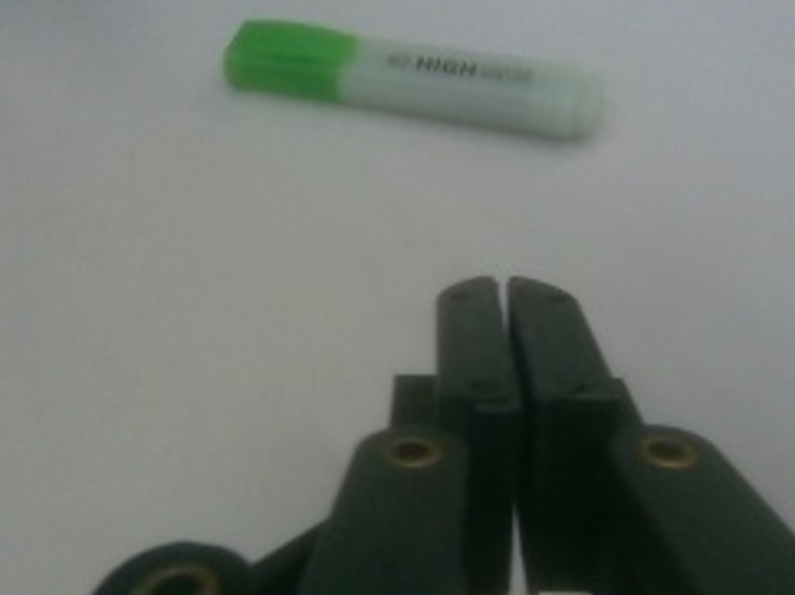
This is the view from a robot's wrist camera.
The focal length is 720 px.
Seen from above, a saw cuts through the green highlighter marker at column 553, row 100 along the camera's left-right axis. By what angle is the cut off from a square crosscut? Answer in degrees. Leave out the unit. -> 73
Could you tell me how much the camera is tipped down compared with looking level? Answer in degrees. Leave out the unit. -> 56
